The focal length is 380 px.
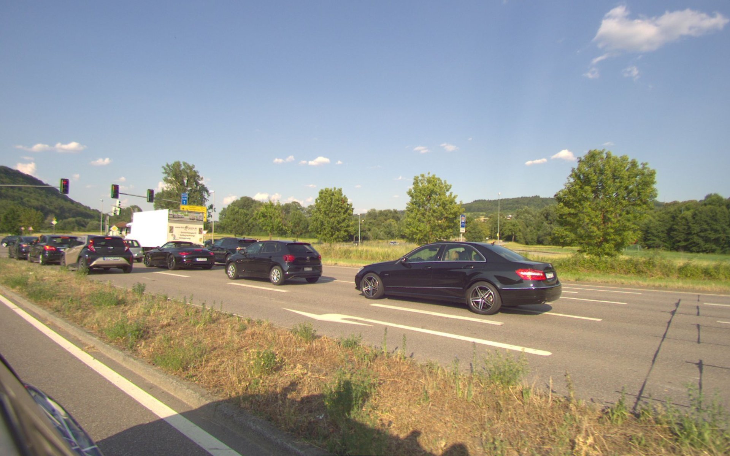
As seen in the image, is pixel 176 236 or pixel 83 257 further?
pixel 176 236

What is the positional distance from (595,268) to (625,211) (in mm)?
13177

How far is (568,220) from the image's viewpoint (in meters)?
29.5

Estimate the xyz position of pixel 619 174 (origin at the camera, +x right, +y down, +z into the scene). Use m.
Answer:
(18.66, -3.61, 27.24)

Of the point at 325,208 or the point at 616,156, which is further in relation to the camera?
the point at 325,208

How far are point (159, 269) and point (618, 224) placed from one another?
95.7ft

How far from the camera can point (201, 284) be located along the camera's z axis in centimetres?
1216

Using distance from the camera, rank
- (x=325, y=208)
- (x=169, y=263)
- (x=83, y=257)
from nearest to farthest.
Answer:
(x=83, y=257) < (x=169, y=263) < (x=325, y=208)

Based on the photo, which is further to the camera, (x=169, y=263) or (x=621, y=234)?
(x=621, y=234)

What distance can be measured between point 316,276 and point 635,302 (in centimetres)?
911

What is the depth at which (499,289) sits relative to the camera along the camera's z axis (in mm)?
7454

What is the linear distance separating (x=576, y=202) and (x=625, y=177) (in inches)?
134

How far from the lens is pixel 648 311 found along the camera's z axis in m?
8.48

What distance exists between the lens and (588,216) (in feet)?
89.8

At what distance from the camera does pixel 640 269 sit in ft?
59.6

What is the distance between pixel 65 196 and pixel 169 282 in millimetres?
29592

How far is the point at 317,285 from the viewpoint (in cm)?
1279

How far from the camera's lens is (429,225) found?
38830 millimetres

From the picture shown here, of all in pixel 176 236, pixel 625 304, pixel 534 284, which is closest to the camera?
pixel 534 284

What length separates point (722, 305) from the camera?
32.4ft

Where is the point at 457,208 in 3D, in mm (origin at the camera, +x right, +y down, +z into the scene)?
(9368, -1708, 36362)

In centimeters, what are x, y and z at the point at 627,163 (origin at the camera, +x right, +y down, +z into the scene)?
(1968, -455, 2788)

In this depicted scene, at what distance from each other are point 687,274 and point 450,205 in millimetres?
21321
